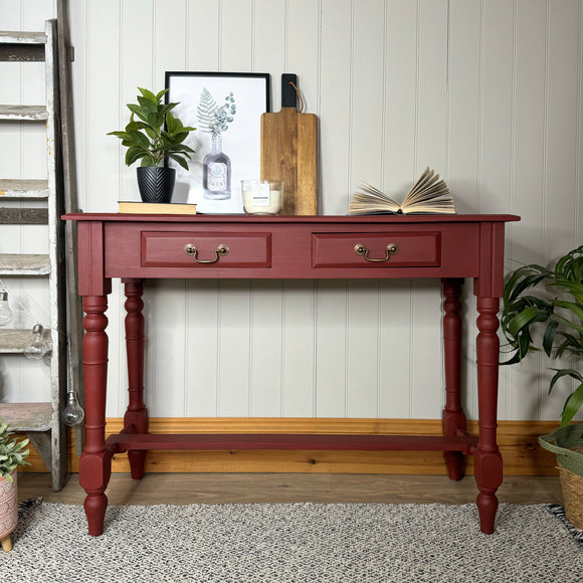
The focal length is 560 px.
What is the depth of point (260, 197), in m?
1.74
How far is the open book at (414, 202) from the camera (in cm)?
172.5
